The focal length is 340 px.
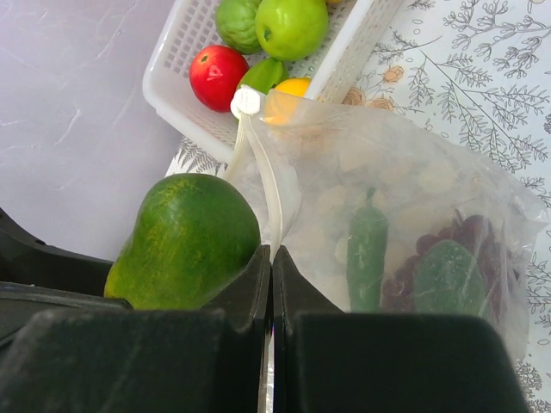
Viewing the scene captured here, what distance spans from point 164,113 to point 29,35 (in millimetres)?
172

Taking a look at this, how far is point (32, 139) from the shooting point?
0.443 meters

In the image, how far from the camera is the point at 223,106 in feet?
1.428

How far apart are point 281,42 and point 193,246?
0.984 ft

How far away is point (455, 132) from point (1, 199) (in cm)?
56.1

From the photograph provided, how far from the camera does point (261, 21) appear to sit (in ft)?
1.206

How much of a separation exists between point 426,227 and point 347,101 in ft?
0.558

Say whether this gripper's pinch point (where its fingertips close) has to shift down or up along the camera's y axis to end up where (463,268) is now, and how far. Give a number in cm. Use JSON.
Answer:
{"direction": "down", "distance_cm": 3.1}

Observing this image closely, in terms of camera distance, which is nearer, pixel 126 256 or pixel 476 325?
pixel 476 325

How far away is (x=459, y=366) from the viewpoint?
0.031 metres

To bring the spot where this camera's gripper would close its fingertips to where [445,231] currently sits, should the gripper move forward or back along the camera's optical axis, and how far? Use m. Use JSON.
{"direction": "forward", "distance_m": 0.150}

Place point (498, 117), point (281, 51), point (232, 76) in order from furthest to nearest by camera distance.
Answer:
point (232, 76)
point (281, 51)
point (498, 117)

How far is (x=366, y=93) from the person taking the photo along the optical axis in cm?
37.3

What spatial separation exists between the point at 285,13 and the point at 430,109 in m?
0.178

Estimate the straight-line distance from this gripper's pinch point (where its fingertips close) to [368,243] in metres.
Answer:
0.177

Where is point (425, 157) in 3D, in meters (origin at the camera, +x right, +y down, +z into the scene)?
(0.145, -0.051, 0.325)

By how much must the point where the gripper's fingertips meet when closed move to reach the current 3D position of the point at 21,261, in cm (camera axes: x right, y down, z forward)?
(-15.1, 1.1, 5.1)

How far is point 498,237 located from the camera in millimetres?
286

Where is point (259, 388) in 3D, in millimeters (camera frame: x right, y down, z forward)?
(-3, 34, 65)

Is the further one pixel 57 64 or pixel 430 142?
pixel 57 64

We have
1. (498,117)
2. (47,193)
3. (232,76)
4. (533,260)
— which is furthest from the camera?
(47,193)

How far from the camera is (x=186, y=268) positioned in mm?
140

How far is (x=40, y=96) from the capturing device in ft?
1.395

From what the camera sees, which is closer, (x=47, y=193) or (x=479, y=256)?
(x=479, y=256)

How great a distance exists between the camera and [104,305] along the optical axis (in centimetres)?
14.6

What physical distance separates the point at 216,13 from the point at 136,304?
39.6 cm

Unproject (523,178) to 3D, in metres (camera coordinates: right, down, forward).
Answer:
(0.209, -0.027, 0.282)
